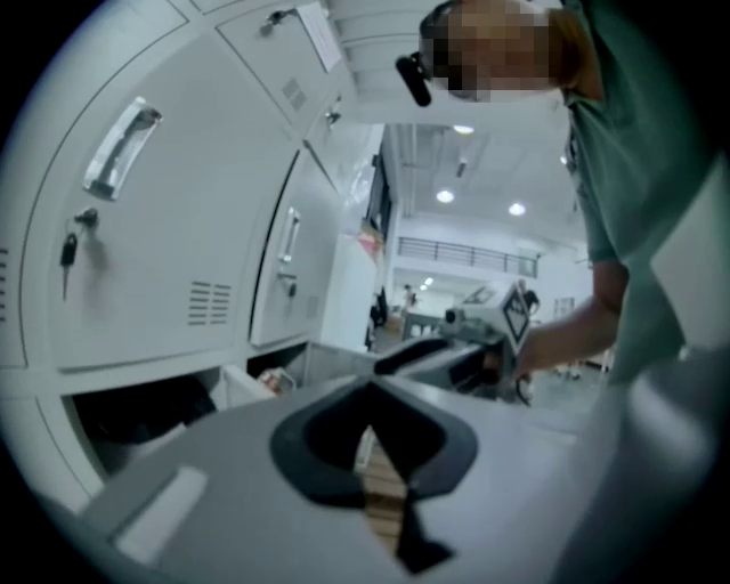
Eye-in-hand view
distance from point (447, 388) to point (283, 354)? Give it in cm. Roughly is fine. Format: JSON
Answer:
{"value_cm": 54}
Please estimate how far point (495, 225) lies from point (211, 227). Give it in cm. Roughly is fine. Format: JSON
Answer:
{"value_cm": 745}
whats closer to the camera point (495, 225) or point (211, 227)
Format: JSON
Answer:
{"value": "point (211, 227)"}
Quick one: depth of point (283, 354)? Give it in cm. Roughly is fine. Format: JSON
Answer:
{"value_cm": 53}
